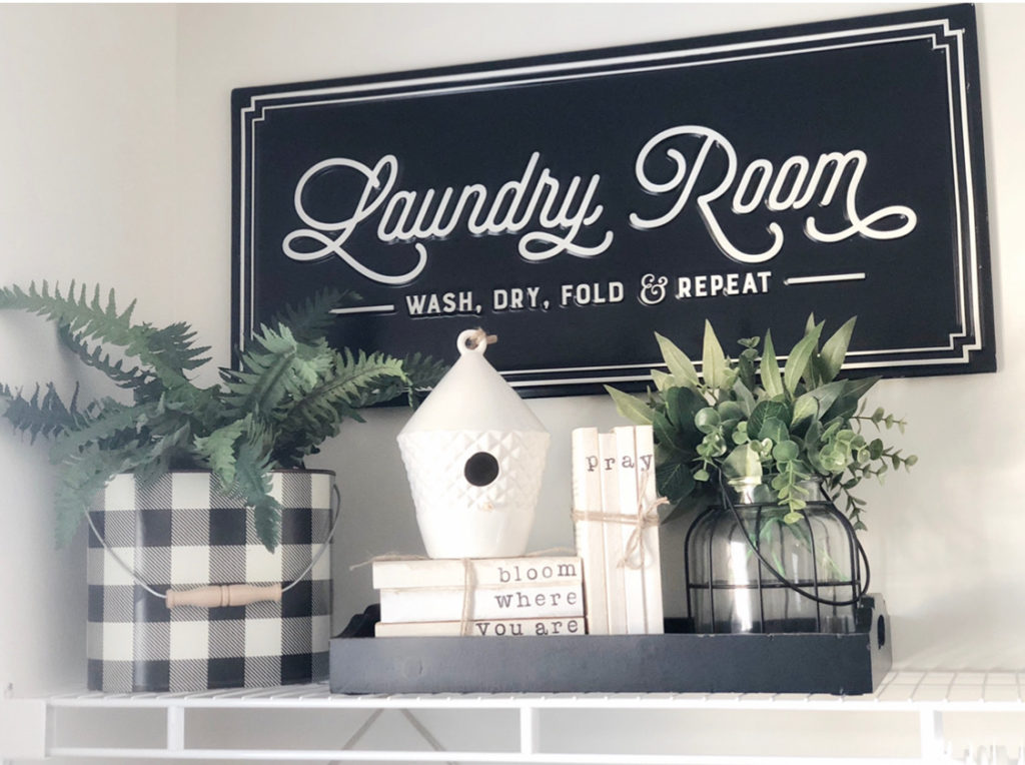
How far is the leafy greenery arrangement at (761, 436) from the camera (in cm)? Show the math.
Edges: (632, 421), (902, 421)
Real span ≈ 28.2 cm
Apparent span = 902 − 632 = 270 px
Focal length ≈ 1210 px
Distance = focal length × real span ÷ apparent span = 1210 × 28.2 ÷ 270 = 126.4 cm
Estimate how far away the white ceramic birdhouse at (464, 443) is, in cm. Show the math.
Edges: (464, 330), (520, 556)
Real span ≈ 24.0 cm
Apparent span = √((520 − 464)² + (556 − 330)²) = 233 px
Distance = focal length × real span ÷ apparent span = 1210 × 24.0 ÷ 233 = 124.6 cm
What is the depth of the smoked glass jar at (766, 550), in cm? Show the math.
Edges: (684, 557), (867, 557)
Real span ≈ 18.0 cm
Apparent span = 867 − 684 = 183 px
Distance = focal length × real span ÷ apparent span = 1210 × 18.0 ÷ 183 = 119.0 cm
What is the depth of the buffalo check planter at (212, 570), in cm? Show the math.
Edges: (87, 581), (332, 581)
Real span ≈ 25.9 cm
Apparent span = 332 − 87 = 245 px
Distance = focal length × real span ÷ apparent span = 1210 × 25.9 ÷ 245 = 127.9 cm
